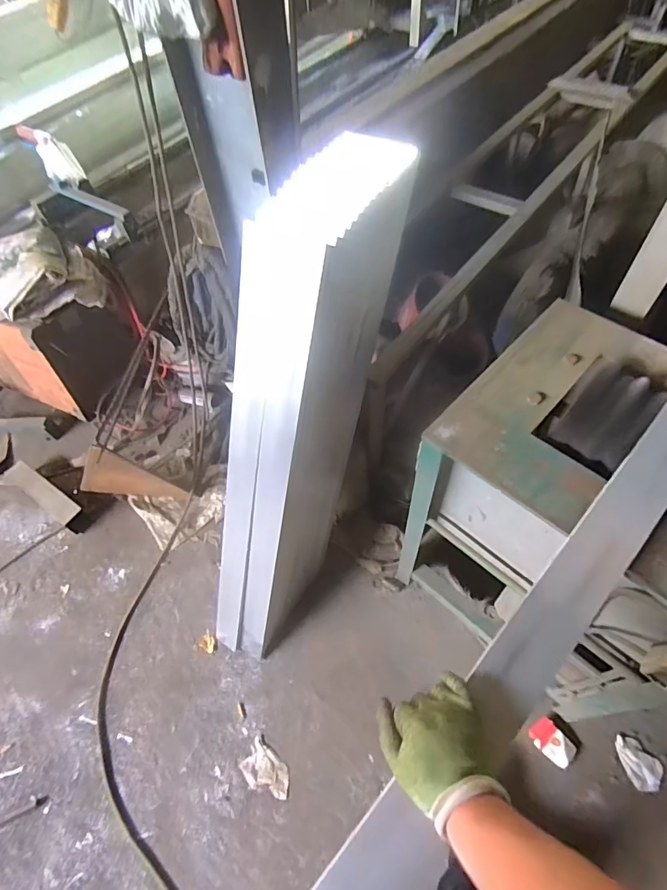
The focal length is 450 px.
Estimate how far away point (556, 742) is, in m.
1.176
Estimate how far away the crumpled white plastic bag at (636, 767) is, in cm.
116.9
